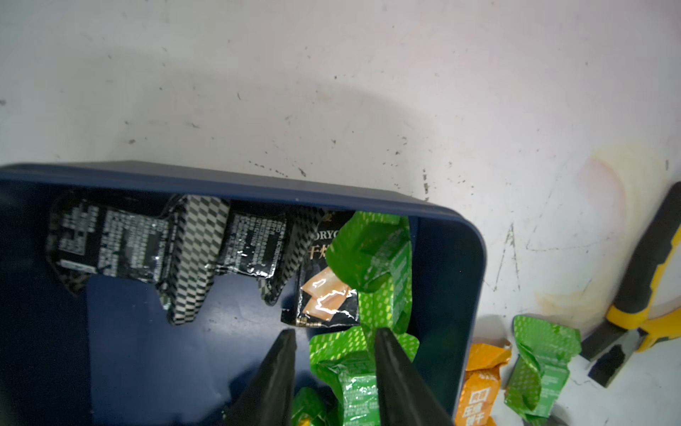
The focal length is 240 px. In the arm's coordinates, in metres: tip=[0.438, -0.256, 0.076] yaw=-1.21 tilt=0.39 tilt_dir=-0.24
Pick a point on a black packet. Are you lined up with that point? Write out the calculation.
Black packet: at (346, 318)
Where the gripper would land: (319, 293)
Error right in the image ≈ 0.016 m
Error up in the image ≈ -0.018 m
Image right, in the arm's axes = (cos(yaw), sin(yaw)) = (cos(-1.21), sin(-1.21)) = (0.353, -0.936)
Image up, in the arm's axes = (-sin(yaw), cos(yaw)) = (0.936, 0.353)
Move = error right × image right + error up × image up = 0.016 × (0.353, -0.936) + (-0.018) × (0.936, 0.353) = (-0.011, -0.021) m
Target = tip + move = (0.438, -0.256) + (-0.011, -0.021) = (0.427, -0.277) m
Distance to move = √((-0.011)² + (-0.021)²) = 0.024 m
Lined up (within 0.02 m)? 0.024 ≥ 0.02, so no
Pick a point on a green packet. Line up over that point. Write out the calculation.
Green packet: at (549, 343)
Where the gripper would land: (319, 293)
Error right in the image ≈ 0.194 m
Error up in the image ≈ -0.070 m
Image right, in the arm's axes = (cos(yaw), sin(yaw)) = (cos(-1.21), sin(-1.21)) = (0.353, -0.936)
Image up, in the arm's axes = (-sin(yaw), cos(yaw)) = (0.936, 0.353)
Move = error right × image right + error up × image up = 0.194 × (0.353, -0.936) + (-0.070) × (0.936, 0.353) = (0.003, -0.206) m
Target = tip + move = (0.438, -0.256) + (0.003, -0.206) = (0.441, -0.462) m
Distance to move = √(0.003² + (-0.206)²) = 0.206 m
Lined up before moving (within 0.02 m)? 0.206 ≥ 0.02, so no
